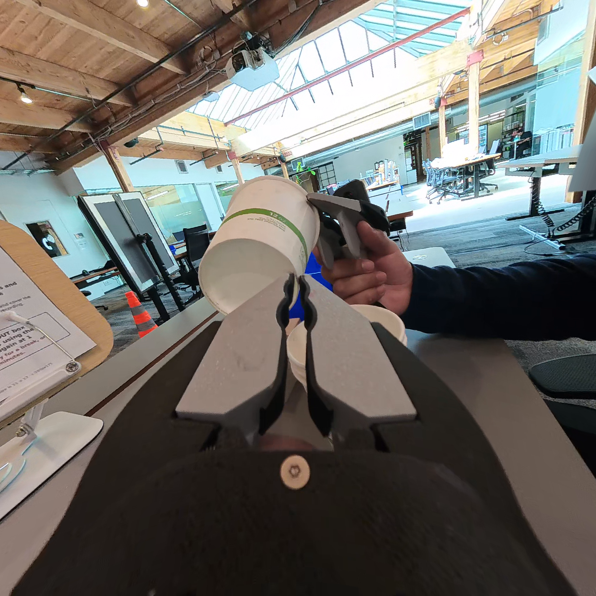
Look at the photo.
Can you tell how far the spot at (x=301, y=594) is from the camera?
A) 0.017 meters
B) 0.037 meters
B) 0.037 meters
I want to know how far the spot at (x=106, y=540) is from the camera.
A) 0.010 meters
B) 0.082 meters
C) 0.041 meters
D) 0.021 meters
C) 0.041 meters
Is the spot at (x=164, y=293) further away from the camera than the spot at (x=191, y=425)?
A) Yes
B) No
A) Yes
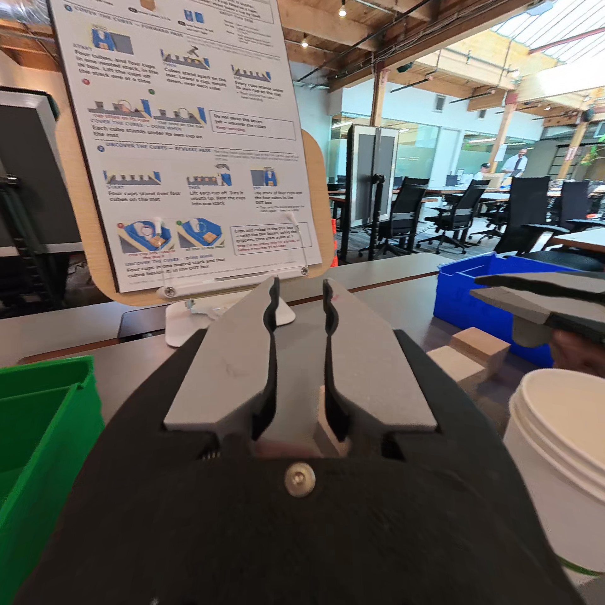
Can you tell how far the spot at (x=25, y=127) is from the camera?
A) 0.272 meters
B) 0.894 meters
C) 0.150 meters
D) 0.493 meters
D) 0.493 meters
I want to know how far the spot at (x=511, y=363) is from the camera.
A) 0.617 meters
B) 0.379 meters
B) 0.379 meters
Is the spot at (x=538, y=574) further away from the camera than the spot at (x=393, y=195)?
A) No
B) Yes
A) No
